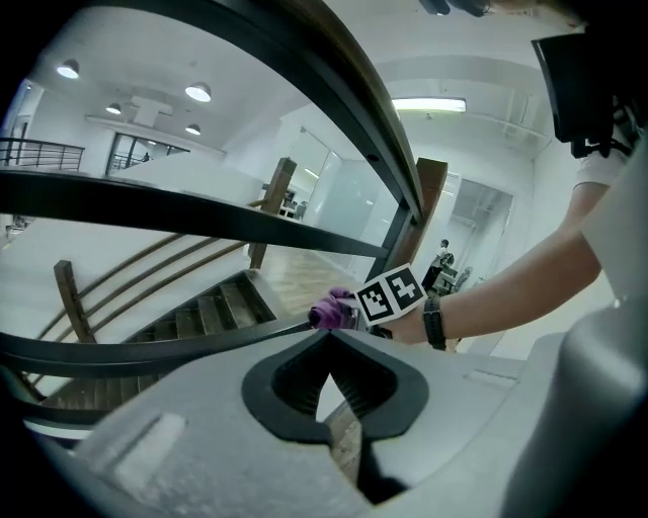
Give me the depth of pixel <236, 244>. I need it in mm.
~1483 millimetres
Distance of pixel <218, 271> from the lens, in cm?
~143.3 centimetres
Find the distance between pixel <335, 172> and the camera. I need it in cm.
~332.9 centimetres
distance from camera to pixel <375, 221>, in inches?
~107.5 inches
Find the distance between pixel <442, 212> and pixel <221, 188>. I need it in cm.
~290.7 centimetres
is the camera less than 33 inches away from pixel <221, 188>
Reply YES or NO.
NO
